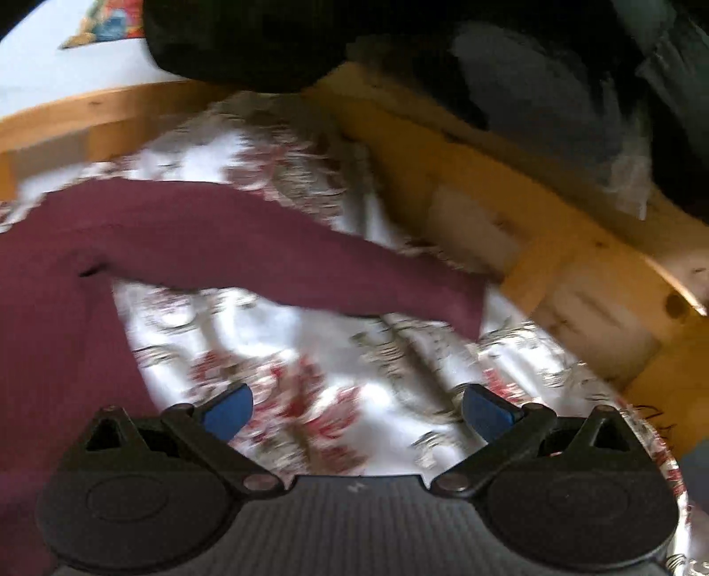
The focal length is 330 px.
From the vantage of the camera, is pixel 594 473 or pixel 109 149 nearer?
pixel 594 473

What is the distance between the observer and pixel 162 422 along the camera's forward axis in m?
0.08

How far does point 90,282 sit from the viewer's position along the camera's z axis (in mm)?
235

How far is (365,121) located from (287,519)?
0.47m

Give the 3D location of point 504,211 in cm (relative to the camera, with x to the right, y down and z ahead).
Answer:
(16.0, -10.6, 32.6)

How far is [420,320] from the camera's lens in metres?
0.28

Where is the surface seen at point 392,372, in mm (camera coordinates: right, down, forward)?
(26, 50, 249)

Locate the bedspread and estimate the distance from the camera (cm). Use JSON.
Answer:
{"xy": [336, 354], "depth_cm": 25.7}

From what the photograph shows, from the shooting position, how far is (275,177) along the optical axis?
1.126ft

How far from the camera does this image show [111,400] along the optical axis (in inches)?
7.64

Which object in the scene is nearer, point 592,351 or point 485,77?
point 485,77

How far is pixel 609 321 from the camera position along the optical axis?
0.27m

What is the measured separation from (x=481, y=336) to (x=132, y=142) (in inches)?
21.60

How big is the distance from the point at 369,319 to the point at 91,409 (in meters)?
0.26

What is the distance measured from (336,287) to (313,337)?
6.1 centimetres

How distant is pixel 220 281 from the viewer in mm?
286

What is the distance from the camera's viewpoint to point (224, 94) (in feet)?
1.39

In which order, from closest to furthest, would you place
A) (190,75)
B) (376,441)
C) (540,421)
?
(540,421) < (376,441) < (190,75)
